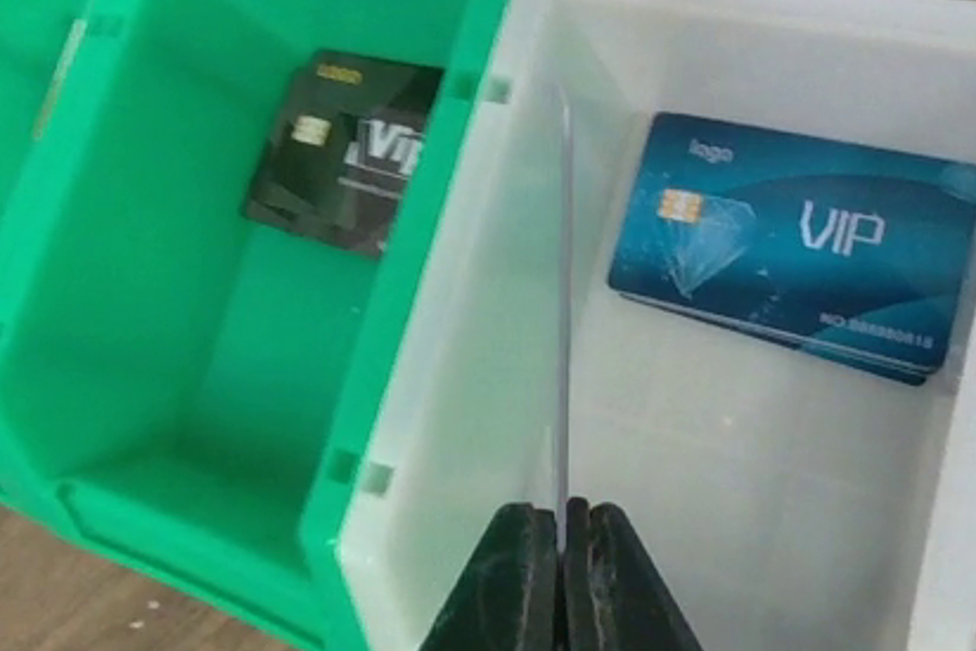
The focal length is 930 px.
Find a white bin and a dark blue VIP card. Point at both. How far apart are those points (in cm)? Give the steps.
White bin: pixel (816, 500), depth ≈ 23.7 cm
Dark blue VIP card: pixel (825, 249), depth ≈ 24.2 cm
Difference in the image plane ≈ 6.5 cm
Depth difference = 24.2 - 23.7 = 0.5 cm
Total distance = sqrt(difference in the image plane^2 + depth difference^2) = sqrt(6.5^2 + 0.5^2) = 6.5 cm
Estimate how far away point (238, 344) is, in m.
0.308
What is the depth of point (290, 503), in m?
0.286
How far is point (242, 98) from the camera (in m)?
0.296
